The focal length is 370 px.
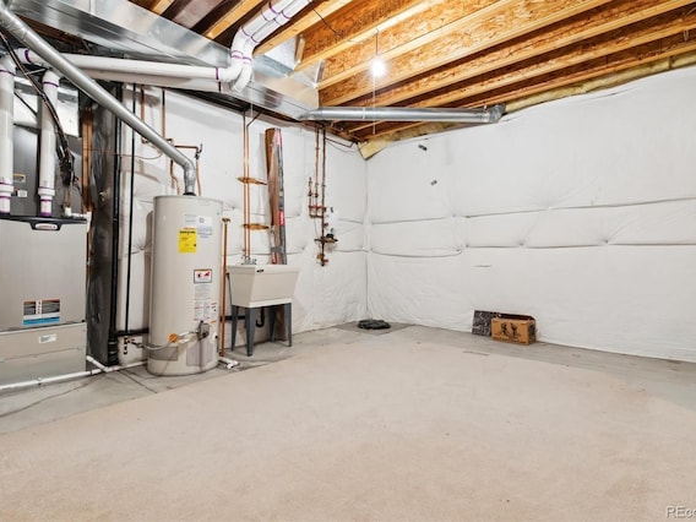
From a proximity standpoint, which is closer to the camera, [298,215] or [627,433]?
[627,433]

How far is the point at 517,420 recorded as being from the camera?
2.01m

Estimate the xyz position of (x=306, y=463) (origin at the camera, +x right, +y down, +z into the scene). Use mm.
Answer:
(-178, 884, 1596)

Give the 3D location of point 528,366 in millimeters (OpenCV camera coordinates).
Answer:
(1497, 876, 3001)

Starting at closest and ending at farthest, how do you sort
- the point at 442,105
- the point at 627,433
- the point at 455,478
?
the point at 455,478 < the point at 627,433 < the point at 442,105

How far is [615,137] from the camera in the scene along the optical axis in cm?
348

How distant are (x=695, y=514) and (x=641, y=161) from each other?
10.3 ft

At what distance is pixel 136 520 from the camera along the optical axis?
1255mm

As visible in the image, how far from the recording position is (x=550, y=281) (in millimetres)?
3861

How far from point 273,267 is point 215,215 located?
0.72 meters

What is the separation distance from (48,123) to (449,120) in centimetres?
362

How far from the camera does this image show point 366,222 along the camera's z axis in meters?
5.41

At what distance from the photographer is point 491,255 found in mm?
4274

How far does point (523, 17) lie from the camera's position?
8.95ft

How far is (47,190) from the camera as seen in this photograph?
2653 millimetres

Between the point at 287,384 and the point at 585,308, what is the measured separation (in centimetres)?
304

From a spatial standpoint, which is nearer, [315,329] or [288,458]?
[288,458]

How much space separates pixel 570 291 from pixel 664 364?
38.0 inches

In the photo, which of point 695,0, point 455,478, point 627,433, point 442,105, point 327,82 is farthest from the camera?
point 442,105

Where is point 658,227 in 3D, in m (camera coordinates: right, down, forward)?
(2.81, -0.31, 3.26)

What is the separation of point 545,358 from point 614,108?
8.16ft

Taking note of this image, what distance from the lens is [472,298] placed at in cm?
443
